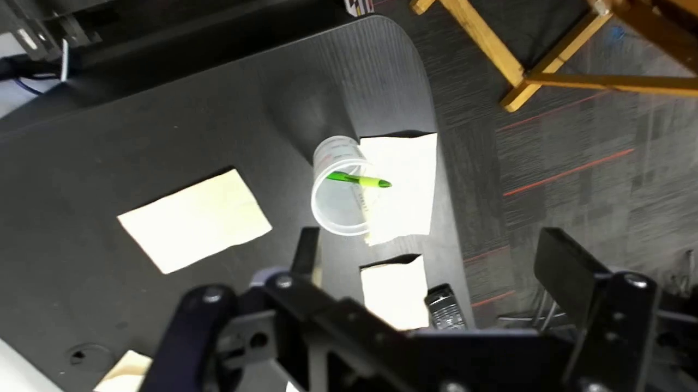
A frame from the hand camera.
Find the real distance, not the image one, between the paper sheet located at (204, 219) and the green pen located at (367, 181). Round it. 24cm.
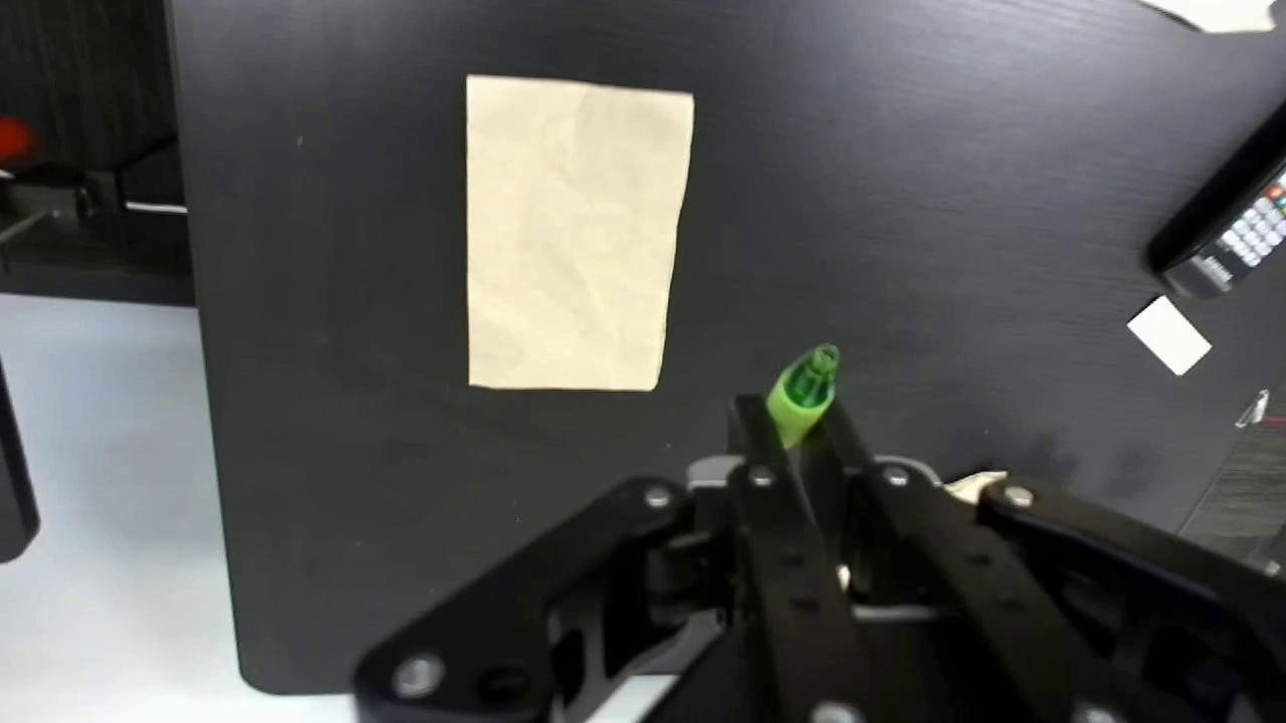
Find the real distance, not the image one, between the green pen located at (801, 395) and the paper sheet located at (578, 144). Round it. 24cm.
